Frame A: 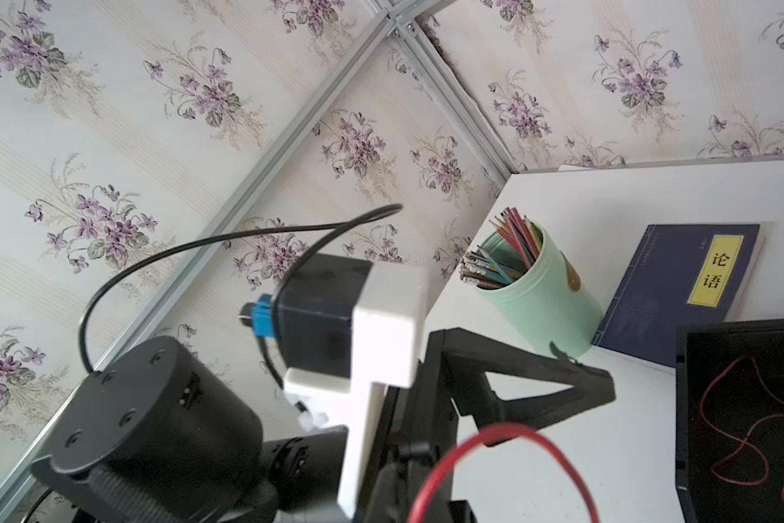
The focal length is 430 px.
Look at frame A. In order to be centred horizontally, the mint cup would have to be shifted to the left.
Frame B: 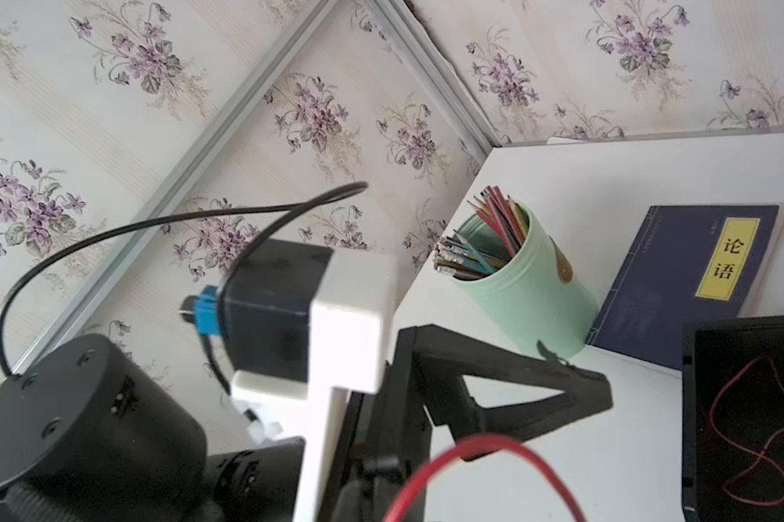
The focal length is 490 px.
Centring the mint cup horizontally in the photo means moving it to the left.
